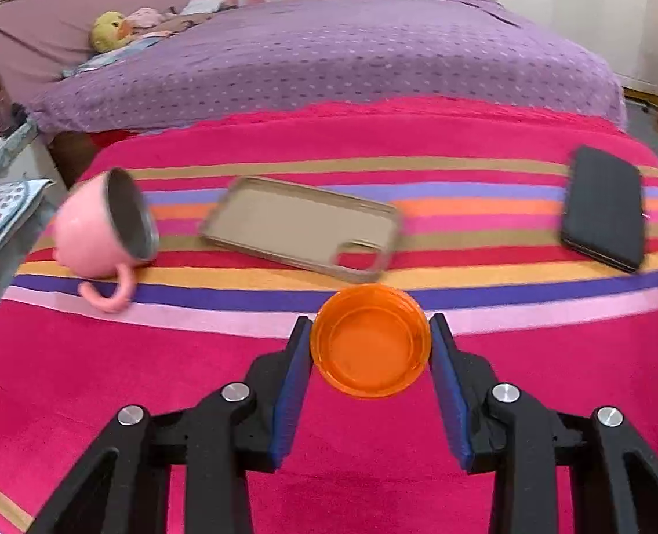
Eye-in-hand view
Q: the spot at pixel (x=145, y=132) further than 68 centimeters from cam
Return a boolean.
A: true
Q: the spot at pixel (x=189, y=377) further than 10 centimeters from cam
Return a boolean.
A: true
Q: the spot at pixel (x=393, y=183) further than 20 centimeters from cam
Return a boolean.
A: true
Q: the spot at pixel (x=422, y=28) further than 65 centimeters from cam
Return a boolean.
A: true
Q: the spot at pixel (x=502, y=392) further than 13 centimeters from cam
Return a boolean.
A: false
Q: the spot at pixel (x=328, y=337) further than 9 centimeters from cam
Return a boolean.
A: true
